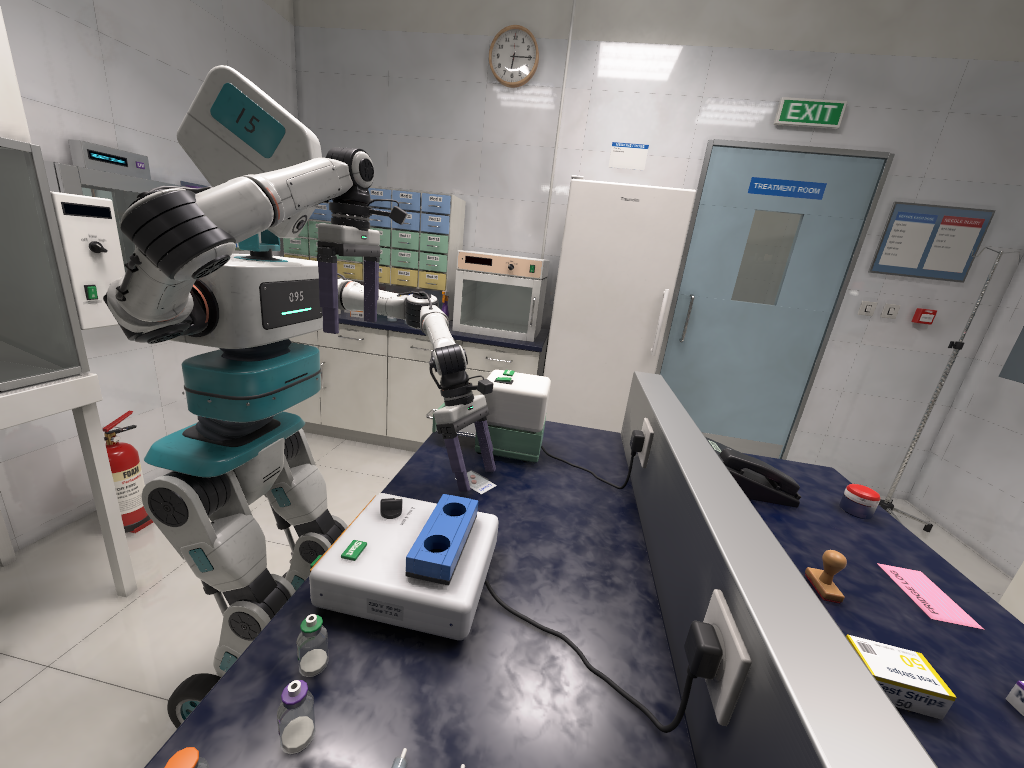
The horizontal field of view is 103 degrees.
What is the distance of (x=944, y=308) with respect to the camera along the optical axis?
2.462 metres

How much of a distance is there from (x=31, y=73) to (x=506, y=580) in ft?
7.759

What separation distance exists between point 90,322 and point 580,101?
2.592 meters

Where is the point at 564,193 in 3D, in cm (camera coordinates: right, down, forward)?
(34.0, -123.3, 261.6)

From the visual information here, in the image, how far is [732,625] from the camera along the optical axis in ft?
1.276

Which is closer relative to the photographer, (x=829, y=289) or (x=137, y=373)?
(x=137, y=373)

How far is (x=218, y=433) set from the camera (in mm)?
953

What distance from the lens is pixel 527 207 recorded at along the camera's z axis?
267.6 cm

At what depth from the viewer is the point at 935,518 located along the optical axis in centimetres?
260.1

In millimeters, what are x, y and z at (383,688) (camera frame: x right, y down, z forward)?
(-147, 349, 463)

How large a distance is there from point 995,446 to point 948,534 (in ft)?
1.940

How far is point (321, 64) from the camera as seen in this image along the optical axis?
2627mm

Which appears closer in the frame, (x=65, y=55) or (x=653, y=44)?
(x=65, y=55)

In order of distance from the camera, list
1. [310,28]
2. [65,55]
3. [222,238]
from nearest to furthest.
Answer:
1. [222,238]
2. [65,55]
3. [310,28]

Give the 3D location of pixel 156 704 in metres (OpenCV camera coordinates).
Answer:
(-1.022, 0.921, 1.162)

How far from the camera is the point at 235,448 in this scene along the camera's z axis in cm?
94.9

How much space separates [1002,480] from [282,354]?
140.80 inches

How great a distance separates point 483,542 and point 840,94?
3099mm

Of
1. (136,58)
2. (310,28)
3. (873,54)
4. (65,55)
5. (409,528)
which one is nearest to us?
(409,528)

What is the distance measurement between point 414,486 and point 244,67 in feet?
9.145

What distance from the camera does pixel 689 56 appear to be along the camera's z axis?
7.570 feet

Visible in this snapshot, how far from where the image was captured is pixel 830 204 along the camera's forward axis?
2.403 metres

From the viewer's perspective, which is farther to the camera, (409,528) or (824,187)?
(824,187)
